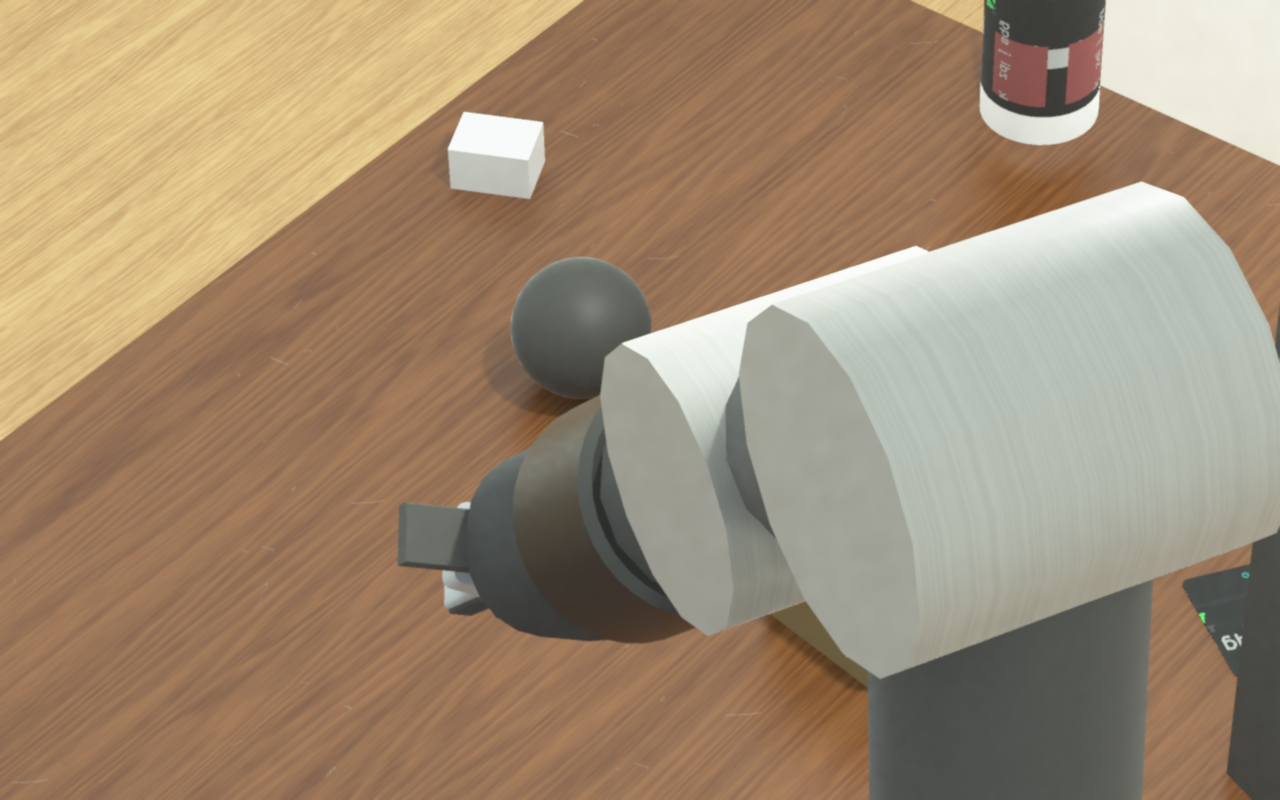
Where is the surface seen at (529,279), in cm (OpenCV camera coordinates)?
(-4.6, -5.0, 168.0)

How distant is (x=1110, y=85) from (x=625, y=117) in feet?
1.921

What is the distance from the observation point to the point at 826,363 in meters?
0.816

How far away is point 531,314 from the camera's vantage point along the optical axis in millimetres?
1593

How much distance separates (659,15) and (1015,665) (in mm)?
988

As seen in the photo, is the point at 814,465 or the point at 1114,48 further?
the point at 1114,48

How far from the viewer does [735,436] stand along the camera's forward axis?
102.5 cm

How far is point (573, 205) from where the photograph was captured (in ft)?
5.626

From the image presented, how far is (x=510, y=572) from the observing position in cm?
119.3

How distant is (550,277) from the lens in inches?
62.87

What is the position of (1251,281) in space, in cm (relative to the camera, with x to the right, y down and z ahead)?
(25.3, -4.9, 166.9)

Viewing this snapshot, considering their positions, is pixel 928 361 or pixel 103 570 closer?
pixel 928 361

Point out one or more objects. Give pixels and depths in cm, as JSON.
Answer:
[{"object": "ball", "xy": [576, 323], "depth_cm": 158.5}]

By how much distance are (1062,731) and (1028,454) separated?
0.085 metres

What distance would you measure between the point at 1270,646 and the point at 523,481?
34.7cm

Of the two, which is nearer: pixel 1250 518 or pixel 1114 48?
pixel 1250 518

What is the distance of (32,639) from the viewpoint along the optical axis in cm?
153.1

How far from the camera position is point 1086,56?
1.714 meters
